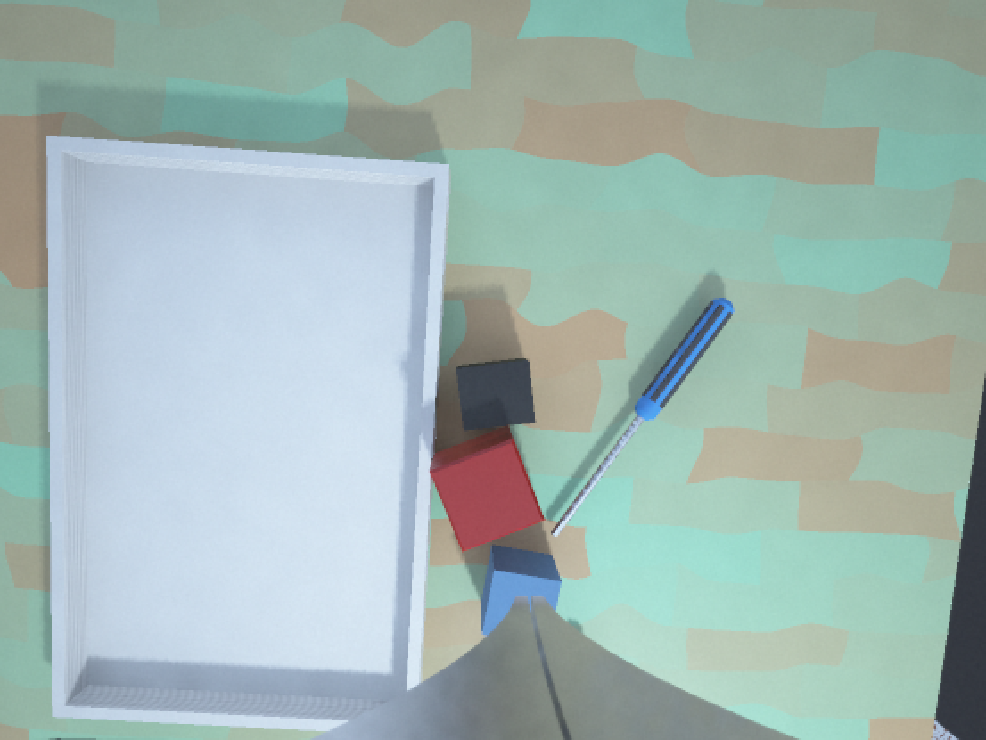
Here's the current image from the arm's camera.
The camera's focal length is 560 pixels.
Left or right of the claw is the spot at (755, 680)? right
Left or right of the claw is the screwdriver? right
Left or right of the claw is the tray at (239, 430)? left
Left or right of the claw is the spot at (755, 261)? right
